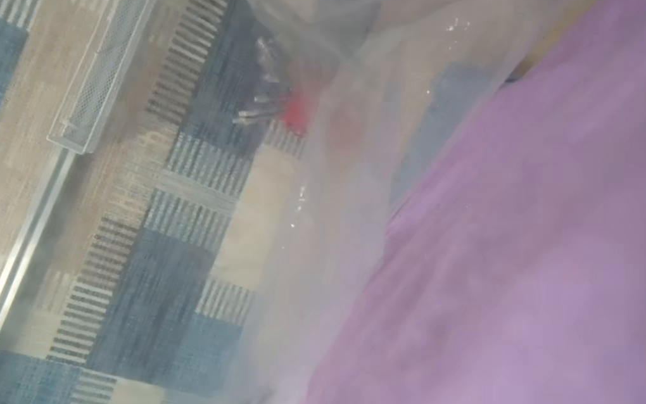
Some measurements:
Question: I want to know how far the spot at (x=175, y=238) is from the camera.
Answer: ~78.9 centimeters.

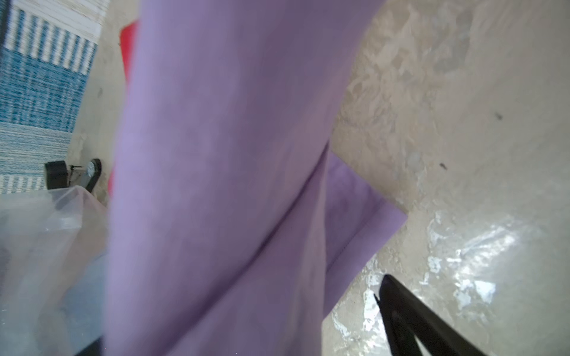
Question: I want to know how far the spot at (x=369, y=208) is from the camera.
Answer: ~16.5 centimeters.

